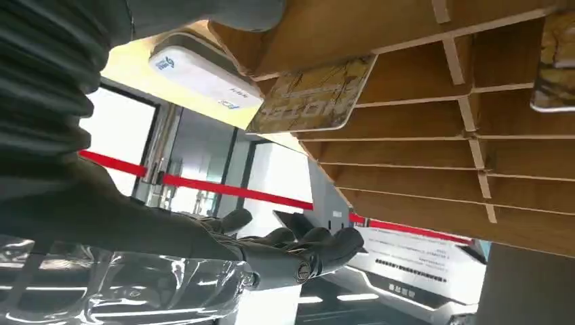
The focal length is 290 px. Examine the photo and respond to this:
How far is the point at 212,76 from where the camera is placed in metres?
0.302

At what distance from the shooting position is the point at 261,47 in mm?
153

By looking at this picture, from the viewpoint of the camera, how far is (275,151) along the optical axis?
365.3cm

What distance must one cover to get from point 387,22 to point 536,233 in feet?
0.433

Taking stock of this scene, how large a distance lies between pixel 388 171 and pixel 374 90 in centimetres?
7.4

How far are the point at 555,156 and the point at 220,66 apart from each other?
26.8 centimetres

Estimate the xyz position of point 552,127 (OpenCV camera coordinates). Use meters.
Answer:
(0.094, -0.013, 0.103)

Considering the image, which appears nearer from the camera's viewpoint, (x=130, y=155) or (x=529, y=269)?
(x=529, y=269)

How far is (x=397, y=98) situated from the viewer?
0.117 metres

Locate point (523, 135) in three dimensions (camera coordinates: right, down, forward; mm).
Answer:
(87, -11, 108)

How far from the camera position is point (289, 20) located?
0.482 ft

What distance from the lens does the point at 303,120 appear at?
0.107 m

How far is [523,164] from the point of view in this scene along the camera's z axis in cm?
12.2

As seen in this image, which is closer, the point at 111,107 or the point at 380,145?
the point at 380,145

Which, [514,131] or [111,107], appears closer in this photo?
[514,131]

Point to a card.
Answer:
(314, 101)

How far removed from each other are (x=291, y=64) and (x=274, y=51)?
0.74 inches

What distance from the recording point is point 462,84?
0.103m
